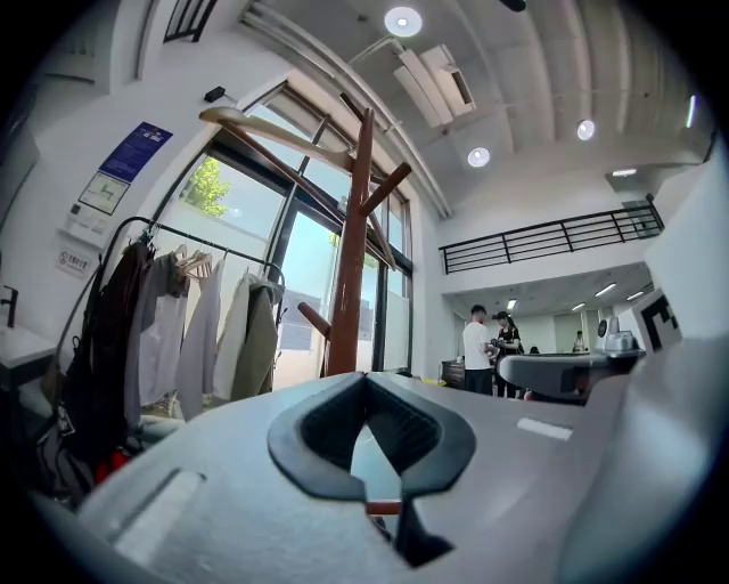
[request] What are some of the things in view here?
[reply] Clothes on a rail, wooden coat stand, hanger, windows, people, ceiling lights, balcony railing
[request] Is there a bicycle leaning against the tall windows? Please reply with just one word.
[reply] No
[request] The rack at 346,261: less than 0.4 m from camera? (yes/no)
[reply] Yes.
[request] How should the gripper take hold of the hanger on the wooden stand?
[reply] Grip it gently but firmly and lift it clear of the peg before pulling it away, so the stand doesn't tip.
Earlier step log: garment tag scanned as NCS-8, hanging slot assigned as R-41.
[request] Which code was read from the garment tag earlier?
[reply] The garment tag was scanned as NCS-8.
